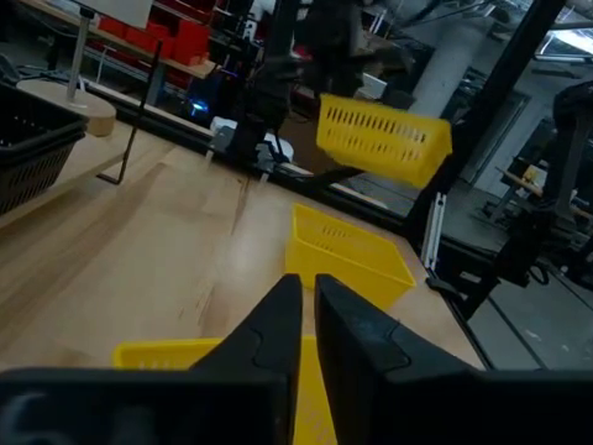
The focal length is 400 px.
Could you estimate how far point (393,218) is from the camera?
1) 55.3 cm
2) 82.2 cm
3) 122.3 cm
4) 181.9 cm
2) 82.2 cm
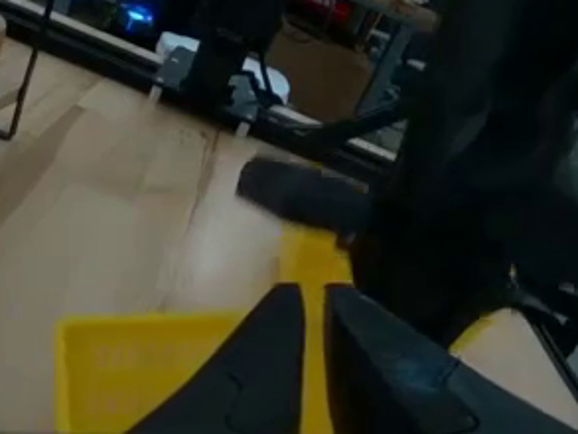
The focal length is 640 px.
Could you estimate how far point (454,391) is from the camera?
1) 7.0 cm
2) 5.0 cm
1) 7.0 cm
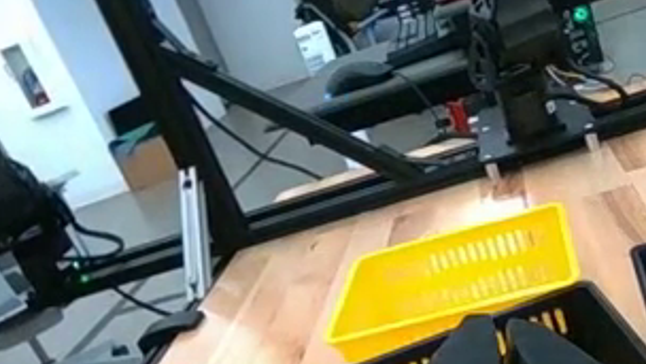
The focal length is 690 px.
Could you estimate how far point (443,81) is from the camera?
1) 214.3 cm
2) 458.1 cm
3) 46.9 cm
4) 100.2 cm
4) 100.2 cm
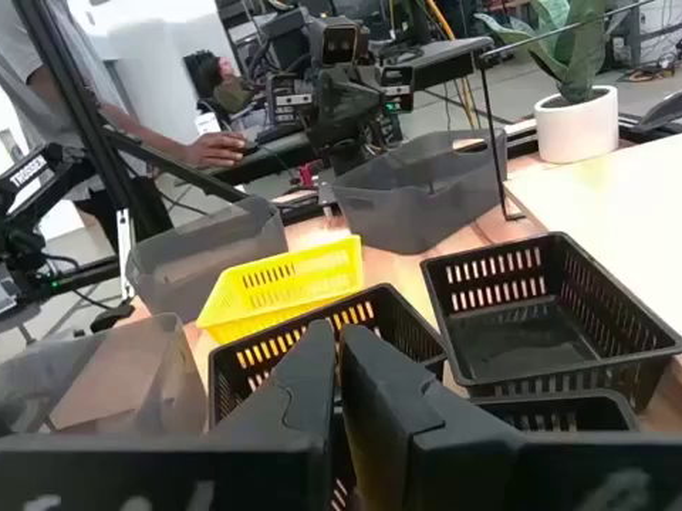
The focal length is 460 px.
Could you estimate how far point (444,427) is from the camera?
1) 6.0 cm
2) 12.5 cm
1) 6.0 cm
